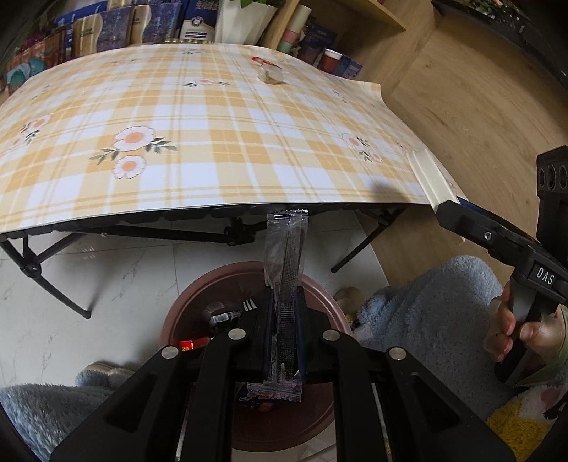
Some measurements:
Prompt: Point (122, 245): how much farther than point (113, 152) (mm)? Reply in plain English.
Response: 415 mm behind.

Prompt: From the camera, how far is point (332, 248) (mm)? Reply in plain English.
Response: About 834 mm from the camera.

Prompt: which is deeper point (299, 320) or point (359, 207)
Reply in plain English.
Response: The farther one is point (359, 207).

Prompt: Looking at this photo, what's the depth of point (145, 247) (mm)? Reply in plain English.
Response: 572 mm from the camera.

